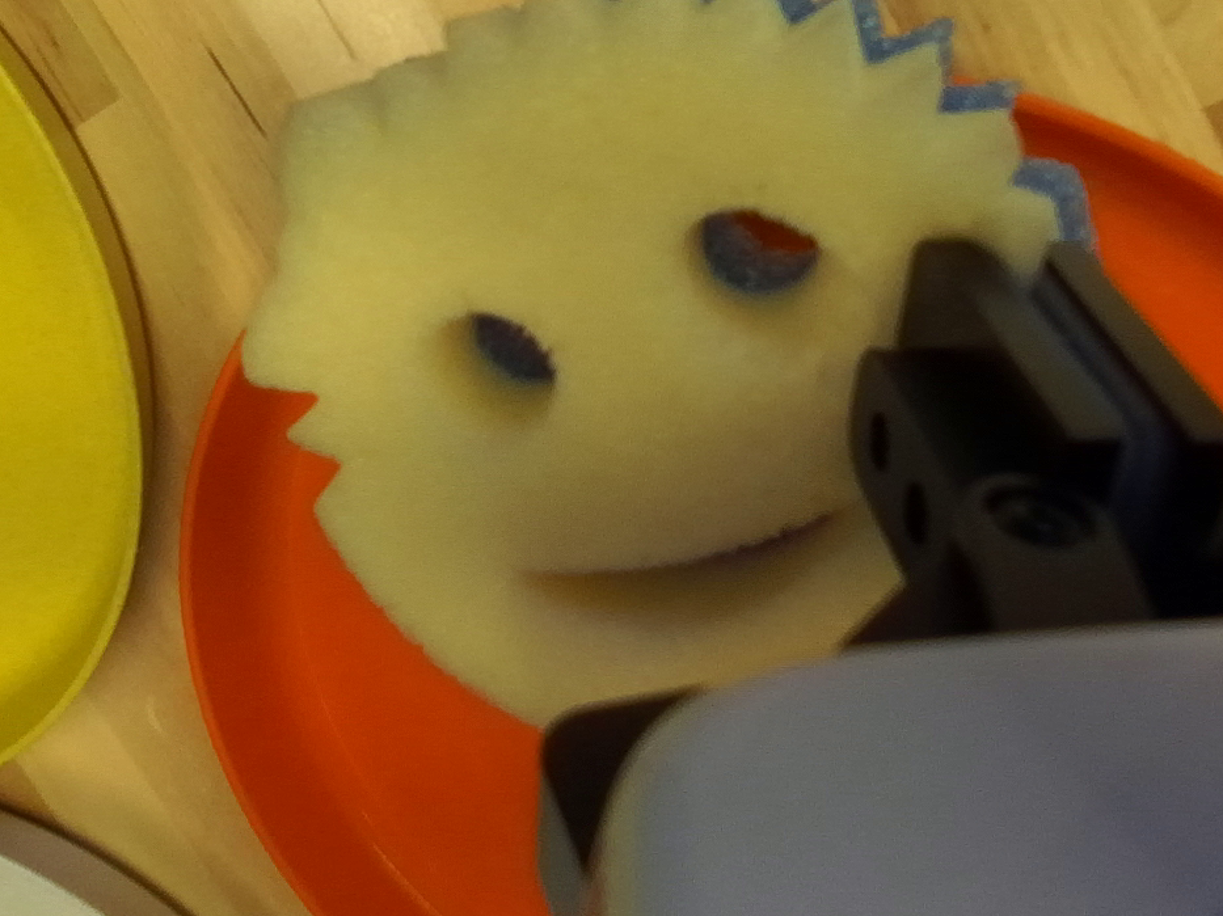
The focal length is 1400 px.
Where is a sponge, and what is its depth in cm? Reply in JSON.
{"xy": [616, 198], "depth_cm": 15.4}
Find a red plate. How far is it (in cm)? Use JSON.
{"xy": [380, 763], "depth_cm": 33.1}
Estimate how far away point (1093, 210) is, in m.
0.236
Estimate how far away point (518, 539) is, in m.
0.177
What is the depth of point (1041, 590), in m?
0.103
